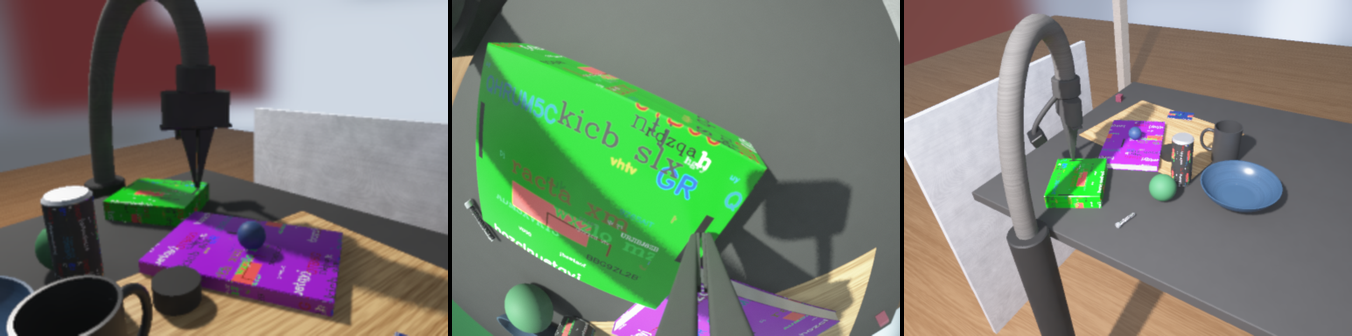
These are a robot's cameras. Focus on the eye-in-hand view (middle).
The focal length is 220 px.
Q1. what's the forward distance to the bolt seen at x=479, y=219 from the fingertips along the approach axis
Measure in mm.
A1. 38 millimetres along the approach axis.

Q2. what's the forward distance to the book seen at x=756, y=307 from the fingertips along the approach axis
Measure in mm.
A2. 13 millimetres along the approach axis.

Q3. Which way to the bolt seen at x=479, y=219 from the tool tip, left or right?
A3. Left, judging by the image.

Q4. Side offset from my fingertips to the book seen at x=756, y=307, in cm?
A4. Maybe 5.6 centimetres to the right.

